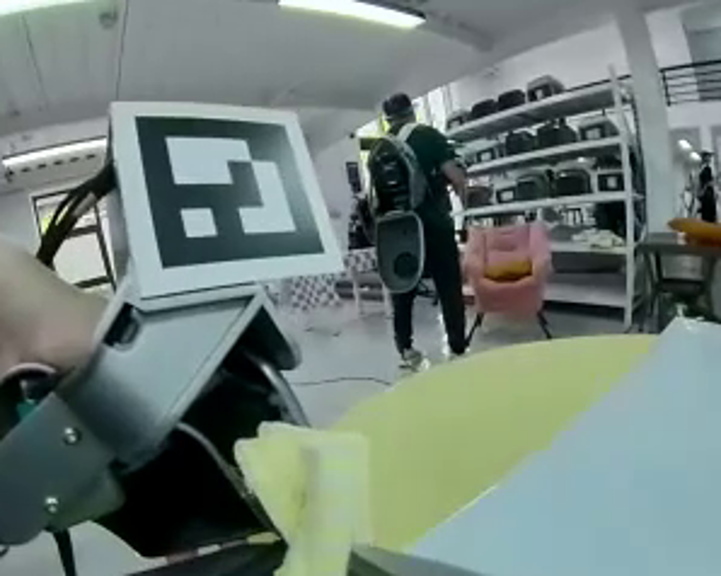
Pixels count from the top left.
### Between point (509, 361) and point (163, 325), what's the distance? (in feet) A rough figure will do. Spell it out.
one foot

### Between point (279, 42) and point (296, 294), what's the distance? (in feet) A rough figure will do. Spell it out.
eight feet

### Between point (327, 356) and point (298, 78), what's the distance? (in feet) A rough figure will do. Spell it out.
ten feet

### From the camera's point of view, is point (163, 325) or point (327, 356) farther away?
point (327, 356)

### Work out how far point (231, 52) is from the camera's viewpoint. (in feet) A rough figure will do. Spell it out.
ten feet

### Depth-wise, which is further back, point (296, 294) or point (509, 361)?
point (296, 294)

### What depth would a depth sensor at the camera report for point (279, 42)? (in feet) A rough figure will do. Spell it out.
ten feet

